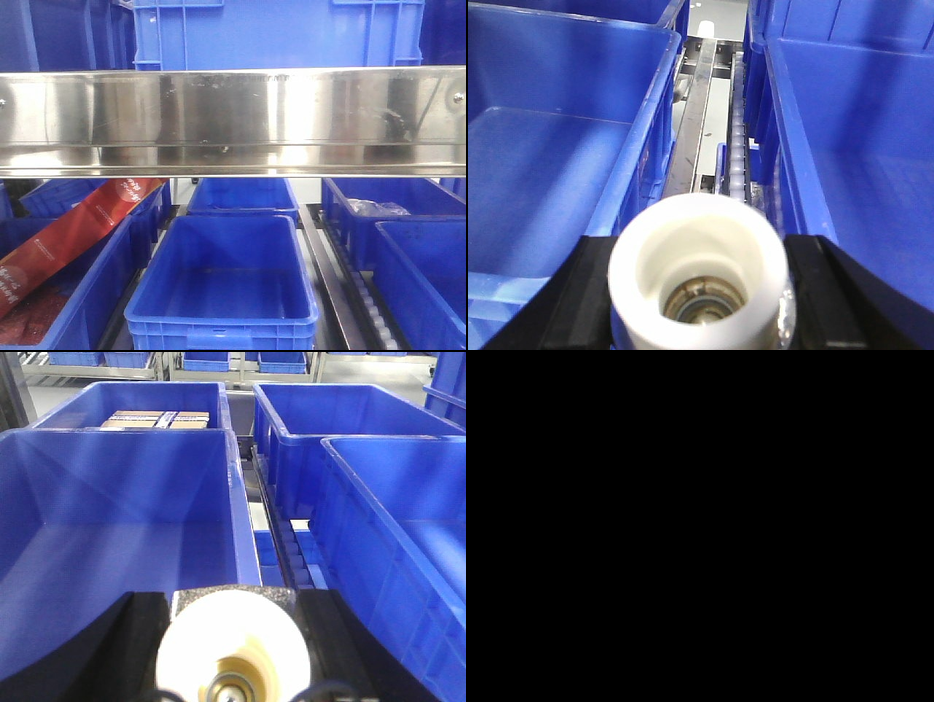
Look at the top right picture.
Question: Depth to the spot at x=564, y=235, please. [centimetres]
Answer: 42.1 centimetres

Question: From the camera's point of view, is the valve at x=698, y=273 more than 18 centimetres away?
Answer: no

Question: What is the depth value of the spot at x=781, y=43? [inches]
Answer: 20.9 inches

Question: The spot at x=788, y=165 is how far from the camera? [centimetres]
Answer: 30.5 centimetres

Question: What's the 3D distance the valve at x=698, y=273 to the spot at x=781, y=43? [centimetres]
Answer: 48.7 centimetres

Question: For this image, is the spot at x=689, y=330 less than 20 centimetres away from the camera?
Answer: yes

